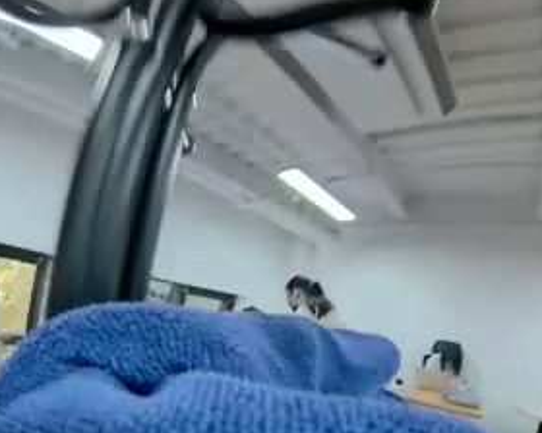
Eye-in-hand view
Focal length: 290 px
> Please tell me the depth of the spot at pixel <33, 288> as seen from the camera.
237.5 cm
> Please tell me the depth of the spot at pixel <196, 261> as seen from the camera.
349.9 cm
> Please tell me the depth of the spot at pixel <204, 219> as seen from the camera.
362.6 cm
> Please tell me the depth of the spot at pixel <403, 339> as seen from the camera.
305.4 cm
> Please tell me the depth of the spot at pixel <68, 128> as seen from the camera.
255.7 cm
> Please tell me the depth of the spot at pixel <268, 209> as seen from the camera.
354.9 cm
